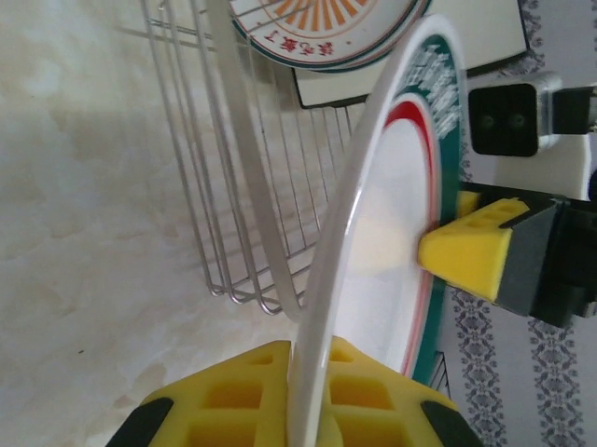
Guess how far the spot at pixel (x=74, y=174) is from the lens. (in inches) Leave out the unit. 8.7
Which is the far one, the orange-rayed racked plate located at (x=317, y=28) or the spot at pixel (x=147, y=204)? orange-rayed racked plate located at (x=317, y=28)
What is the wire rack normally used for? It is normally used for holding dishes upright while they dry or are stored.
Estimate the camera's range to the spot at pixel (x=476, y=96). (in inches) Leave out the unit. 8.4
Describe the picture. Yellow gripper fingers hold a white plate with a green and red rim near a metal wire rack on a marbled surface, with another gripper with yellow fingers at the right and an orange-rayed plate at the top.
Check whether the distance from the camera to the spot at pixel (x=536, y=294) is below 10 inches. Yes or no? Yes
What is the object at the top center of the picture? It is a white plate with an orange ray pattern, red characters and a green rim.
